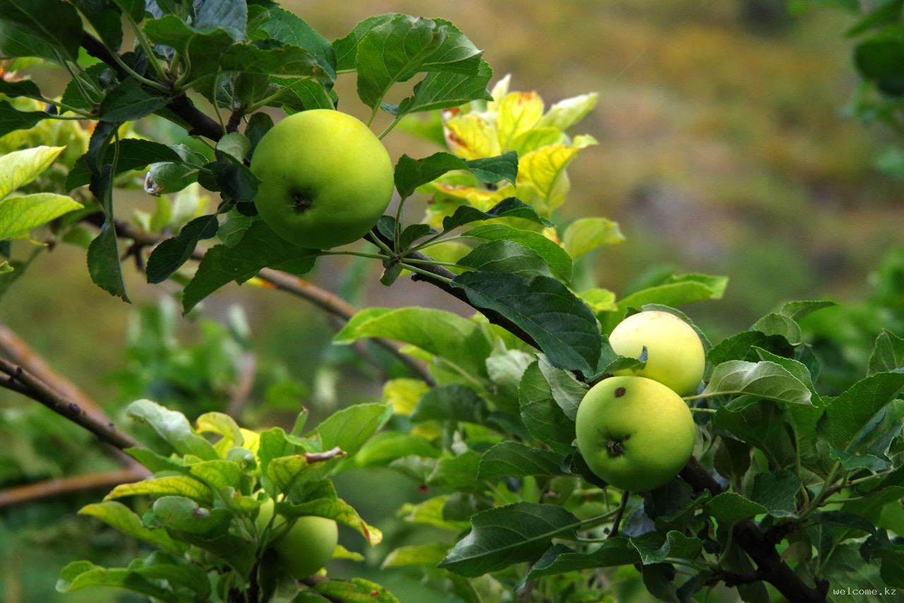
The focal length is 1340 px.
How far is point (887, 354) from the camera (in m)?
0.692
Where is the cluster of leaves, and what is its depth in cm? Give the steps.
Position in the image: (228, 503)
Edges: (62, 571), (390, 411)
Apparent span = √((390 − 62)² + (571 − 411)²) = 365 px
Actual span ≈ 20.4 cm
Distance from the camera = focal length × actual span / apparent span = 1340 × 20.4 / 365 = 74.9 cm
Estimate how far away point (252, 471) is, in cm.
76.4
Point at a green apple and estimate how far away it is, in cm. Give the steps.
Position in the image: (322, 179)
Edges: (258, 143), (381, 213)
Apparent span = √((381 − 258)² + (213 − 143)²) = 142 px
Actual span ≈ 6.3 cm
Distance from the camera = focal length × actual span / apparent span = 1340 × 6.3 / 142 = 59.5 cm
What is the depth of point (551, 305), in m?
0.633
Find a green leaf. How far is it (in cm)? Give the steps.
Position in the image: (423, 333)
Edges: (349, 321), (490, 350)
Apparent span = √((490 − 349)² + (350 − 321)²) = 144 px
Actual span ≈ 9.0 cm
Distance from the camera = focal length × actual span / apparent span = 1340 × 9.0 / 144 = 83.8 cm
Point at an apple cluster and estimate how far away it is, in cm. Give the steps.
Position in the image: (643, 404)
Edges: (619, 487), (670, 315)
Apparent span = √((670 − 619)² + (487 − 315)²) = 179 px
Actual span ≈ 8.7 cm
Distance from the camera = focal length × actual span / apparent span = 1340 × 8.7 / 179 = 65.1 cm
